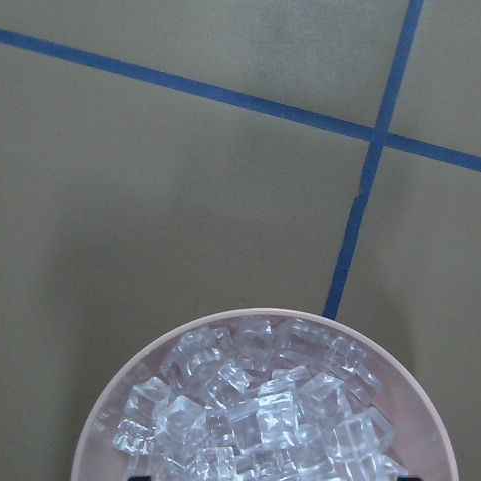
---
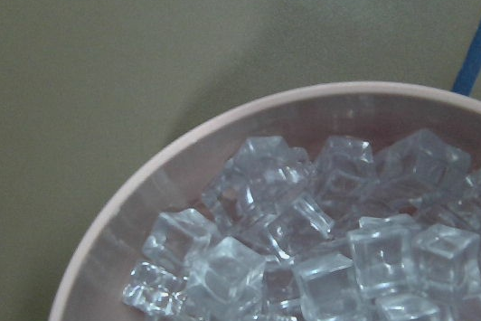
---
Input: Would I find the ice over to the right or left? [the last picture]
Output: right
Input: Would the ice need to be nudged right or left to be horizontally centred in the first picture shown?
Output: left
